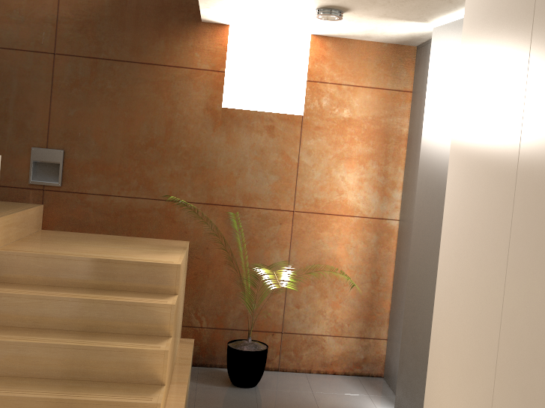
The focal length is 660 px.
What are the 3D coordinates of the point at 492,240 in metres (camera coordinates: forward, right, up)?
(2.75, 0.92, -0.15)

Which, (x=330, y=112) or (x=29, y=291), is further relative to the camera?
(x=330, y=112)

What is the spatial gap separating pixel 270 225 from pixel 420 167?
130cm

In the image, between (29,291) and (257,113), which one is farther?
(257,113)

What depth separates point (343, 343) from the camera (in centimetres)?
505

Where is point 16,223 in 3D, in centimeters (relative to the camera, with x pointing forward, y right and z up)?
(421, -160, -12)

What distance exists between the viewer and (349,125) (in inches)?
194

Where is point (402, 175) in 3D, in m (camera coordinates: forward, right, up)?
(4.99, 0.98, 0.22)

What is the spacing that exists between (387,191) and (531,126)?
2.52m

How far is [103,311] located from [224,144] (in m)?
1.68

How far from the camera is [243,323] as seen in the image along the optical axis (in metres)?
4.98

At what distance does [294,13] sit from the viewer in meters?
4.20

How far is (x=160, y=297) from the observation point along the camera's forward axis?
381 cm

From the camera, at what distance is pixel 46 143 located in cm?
477

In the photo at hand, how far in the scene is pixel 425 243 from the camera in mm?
4008

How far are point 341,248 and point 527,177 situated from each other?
2.59 m

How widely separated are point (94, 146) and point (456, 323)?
290 centimetres

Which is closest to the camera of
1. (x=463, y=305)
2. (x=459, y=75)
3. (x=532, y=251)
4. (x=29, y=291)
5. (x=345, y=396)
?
(x=532, y=251)

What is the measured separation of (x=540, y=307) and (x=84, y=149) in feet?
11.3

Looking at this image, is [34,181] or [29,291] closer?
[29,291]

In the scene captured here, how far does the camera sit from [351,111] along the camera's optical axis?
4.92 metres

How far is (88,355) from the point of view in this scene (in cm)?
341

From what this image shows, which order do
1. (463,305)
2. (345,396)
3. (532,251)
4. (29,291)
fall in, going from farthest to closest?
(345,396) → (29,291) → (463,305) → (532,251)
